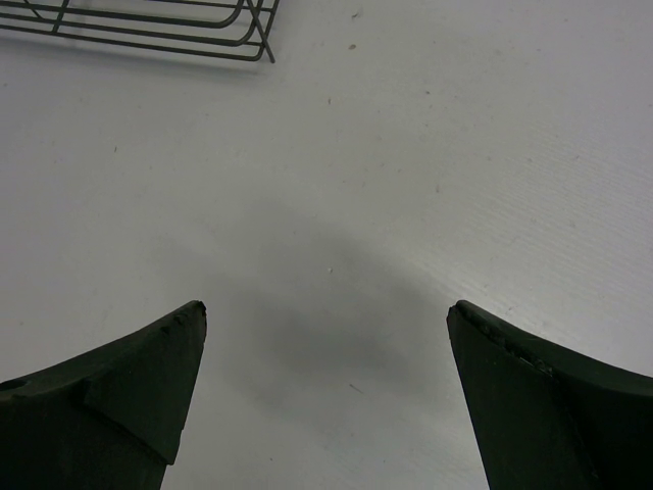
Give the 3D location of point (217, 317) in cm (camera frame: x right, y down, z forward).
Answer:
(-7.8, 5.1, 29.4)

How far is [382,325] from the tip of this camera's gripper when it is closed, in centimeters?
13.2

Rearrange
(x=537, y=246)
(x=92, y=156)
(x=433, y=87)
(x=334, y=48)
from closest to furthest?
(x=537, y=246) → (x=433, y=87) → (x=334, y=48) → (x=92, y=156)

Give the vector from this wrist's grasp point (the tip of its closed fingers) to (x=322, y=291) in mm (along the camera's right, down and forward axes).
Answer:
(1, 7, 133)

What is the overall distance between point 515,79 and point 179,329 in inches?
10.87

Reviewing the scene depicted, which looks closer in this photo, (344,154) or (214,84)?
(344,154)

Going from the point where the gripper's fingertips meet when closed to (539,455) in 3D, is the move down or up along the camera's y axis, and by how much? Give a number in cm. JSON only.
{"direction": "down", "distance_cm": 2.1}

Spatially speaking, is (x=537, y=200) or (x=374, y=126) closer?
(x=537, y=200)

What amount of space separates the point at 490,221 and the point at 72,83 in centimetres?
36.5

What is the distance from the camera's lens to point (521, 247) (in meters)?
0.26

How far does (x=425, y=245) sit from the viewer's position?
27.3 cm

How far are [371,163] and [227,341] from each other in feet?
0.54

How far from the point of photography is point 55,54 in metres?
0.36

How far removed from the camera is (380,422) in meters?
0.26

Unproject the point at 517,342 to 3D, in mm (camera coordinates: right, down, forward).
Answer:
(48, 23, 98)

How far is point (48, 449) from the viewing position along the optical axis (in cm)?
6.7

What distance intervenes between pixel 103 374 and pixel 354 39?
0.30m

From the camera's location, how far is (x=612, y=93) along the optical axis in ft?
0.86

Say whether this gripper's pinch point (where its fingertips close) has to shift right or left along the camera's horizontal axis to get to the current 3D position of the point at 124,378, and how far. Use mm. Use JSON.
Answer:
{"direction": "left", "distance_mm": 43}

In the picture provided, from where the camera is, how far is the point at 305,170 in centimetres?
29.7

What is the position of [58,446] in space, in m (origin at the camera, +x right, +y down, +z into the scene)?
(-0.046, 0.034, 0.069)

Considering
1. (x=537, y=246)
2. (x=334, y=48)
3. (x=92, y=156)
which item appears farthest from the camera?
(x=92, y=156)

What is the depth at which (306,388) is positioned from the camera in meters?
0.27

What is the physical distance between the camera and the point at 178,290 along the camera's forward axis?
11.94 inches

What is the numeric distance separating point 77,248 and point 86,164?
7.1 cm

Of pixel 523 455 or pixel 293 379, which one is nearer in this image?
pixel 523 455

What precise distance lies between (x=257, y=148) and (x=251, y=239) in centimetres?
7.1
